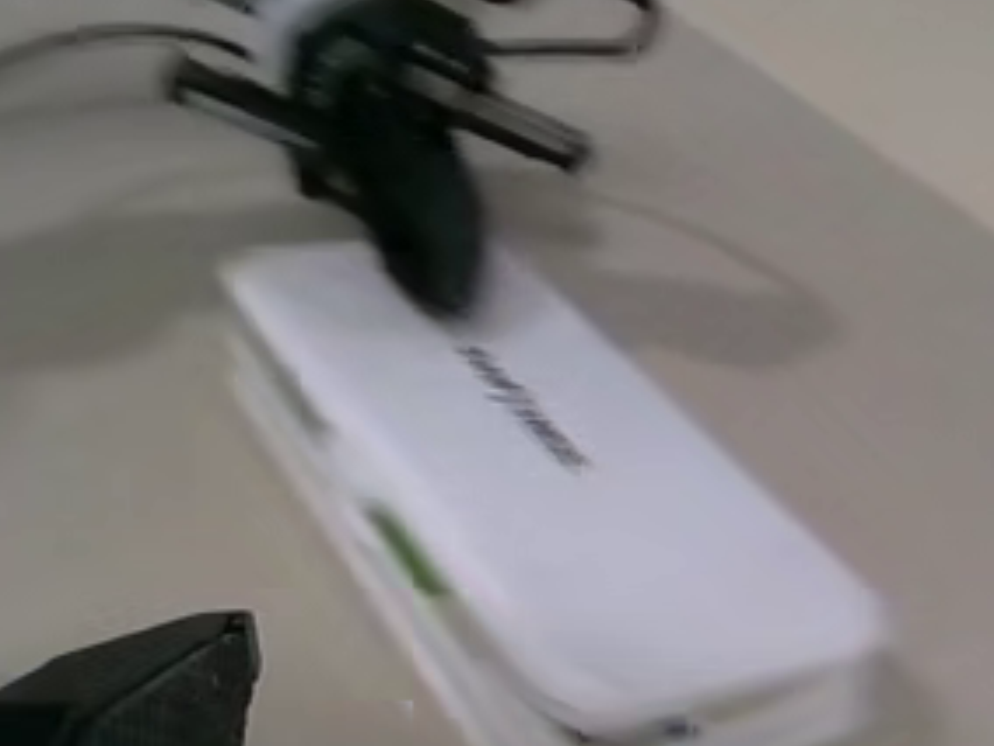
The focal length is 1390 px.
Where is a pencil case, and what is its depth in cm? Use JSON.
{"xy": [603, 555], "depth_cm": 30.7}
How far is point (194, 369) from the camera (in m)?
0.398
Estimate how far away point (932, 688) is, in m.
0.315
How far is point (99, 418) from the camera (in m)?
0.378
